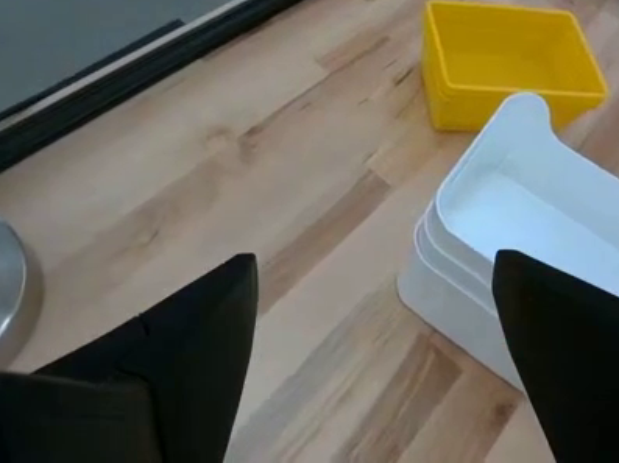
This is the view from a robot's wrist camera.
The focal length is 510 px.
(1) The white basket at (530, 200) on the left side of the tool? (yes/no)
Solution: no
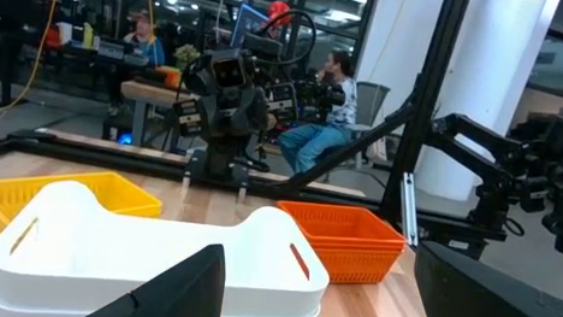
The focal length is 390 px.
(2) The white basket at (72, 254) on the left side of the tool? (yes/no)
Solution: yes
